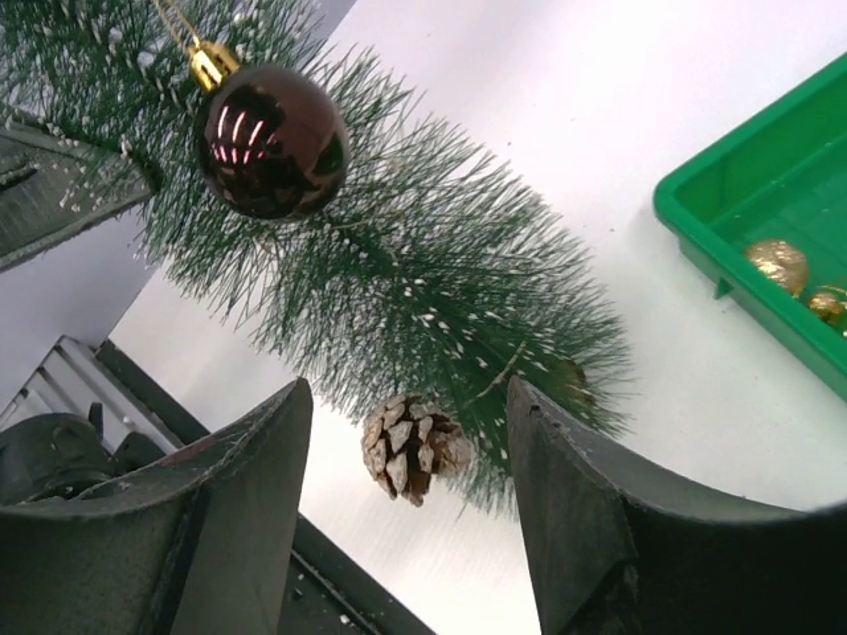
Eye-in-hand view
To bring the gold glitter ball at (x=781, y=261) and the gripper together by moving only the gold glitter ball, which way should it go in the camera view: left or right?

left

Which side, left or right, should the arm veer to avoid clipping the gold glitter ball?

left

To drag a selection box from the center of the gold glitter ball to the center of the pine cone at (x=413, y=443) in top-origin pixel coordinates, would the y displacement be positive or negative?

positive

